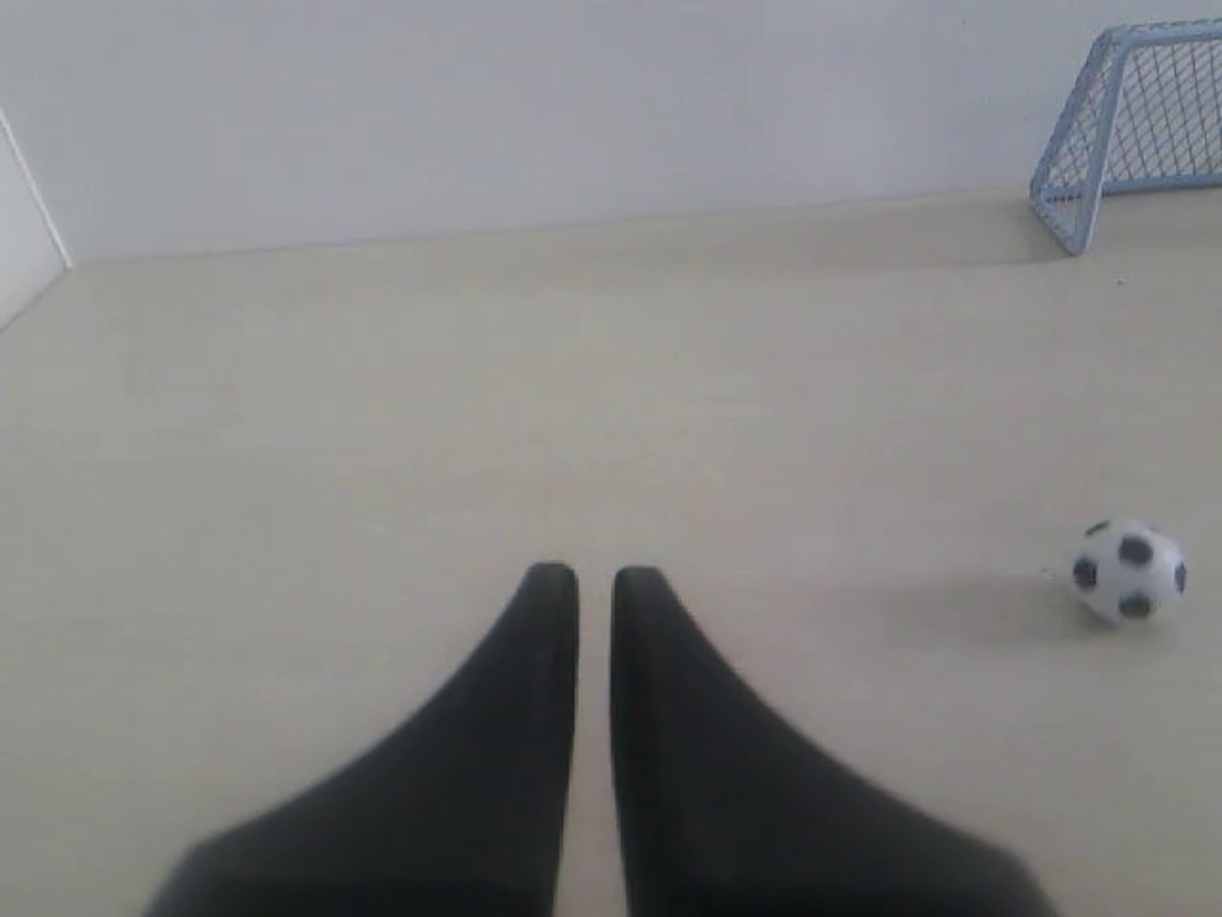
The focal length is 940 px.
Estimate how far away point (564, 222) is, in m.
0.699
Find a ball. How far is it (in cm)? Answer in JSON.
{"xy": [1129, 572], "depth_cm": 30.4}
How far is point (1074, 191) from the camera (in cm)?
59.9
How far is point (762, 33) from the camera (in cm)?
60.8
